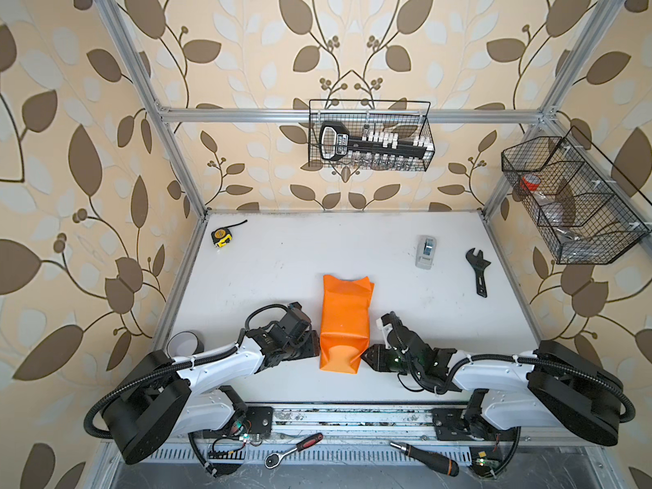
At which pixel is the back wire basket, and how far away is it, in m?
(343, 135), 0.832 m
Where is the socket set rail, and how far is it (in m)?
(336, 144), 0.862 m
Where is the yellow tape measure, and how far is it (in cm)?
(220, 236), 110.2 cm
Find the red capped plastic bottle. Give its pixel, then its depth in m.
(531, 182), 0.891 m
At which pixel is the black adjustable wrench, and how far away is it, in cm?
(478, 261), 105.8 cm
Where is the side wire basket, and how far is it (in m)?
(569, 190), 0.813 m
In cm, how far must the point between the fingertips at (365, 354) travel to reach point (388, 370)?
10.3
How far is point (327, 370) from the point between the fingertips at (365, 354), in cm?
11.8
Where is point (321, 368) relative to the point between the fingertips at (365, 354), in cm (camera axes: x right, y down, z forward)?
-12.6, 3.2, -2.1
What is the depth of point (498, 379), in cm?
52.4
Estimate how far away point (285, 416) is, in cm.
76.9
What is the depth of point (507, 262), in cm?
112.6
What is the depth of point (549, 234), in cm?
67.1
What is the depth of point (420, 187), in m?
1.167
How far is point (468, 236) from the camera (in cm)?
114.7
